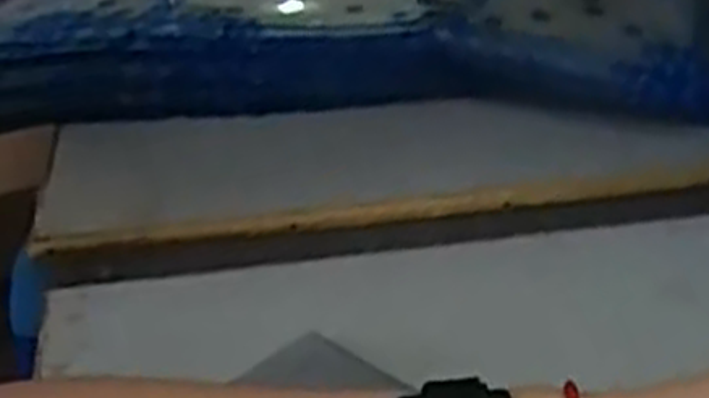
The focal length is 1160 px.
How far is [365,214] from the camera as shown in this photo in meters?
0.599

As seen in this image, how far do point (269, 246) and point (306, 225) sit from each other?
0.072 ft

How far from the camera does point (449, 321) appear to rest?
22.12 inches

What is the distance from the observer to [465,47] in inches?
26.44

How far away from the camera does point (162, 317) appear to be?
21.61 inches

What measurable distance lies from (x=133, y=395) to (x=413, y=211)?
10.23 inches

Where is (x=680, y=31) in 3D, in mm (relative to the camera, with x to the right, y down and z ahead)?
(193, -99, 681)

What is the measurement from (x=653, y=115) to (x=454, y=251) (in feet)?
0.544

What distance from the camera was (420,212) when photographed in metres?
0.606

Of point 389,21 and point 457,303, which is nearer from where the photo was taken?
point 457,303

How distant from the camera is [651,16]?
695 mm

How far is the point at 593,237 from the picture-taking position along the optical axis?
0.570 metres

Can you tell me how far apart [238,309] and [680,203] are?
254 millimetres

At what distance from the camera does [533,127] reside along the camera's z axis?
0.656m

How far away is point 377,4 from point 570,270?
0.230 m

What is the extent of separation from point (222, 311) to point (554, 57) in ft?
0.791

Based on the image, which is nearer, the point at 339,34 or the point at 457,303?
the point at 457,303

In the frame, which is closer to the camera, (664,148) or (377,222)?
(377,222)

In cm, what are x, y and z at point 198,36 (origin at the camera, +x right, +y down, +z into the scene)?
(-8.8, -9.2, 65.4)

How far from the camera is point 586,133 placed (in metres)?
0.658

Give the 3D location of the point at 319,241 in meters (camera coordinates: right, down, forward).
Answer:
(-0.018, 0.022, 0.598)
